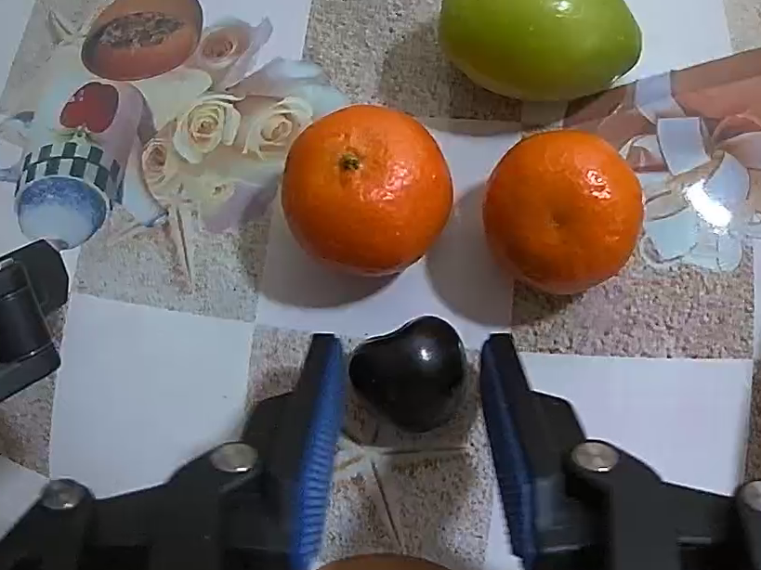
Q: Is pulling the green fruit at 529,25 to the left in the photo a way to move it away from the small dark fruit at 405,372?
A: no
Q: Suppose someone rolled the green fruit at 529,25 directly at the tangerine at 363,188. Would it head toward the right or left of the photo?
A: left
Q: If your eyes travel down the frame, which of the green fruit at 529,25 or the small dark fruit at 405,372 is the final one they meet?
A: the small dark fruit
